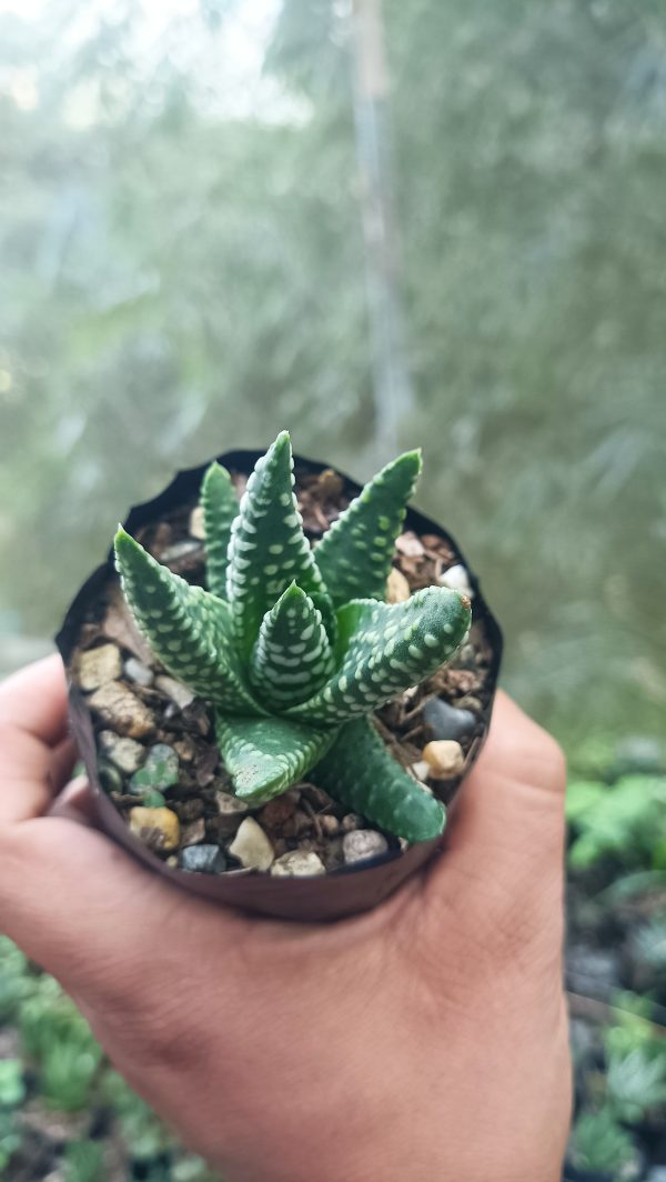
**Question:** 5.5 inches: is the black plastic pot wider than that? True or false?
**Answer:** False

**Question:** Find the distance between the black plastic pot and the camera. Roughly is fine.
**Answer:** About 8 inches

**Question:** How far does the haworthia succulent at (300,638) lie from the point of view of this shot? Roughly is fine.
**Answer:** About 8 inches

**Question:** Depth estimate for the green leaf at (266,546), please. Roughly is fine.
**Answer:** About 8 inches

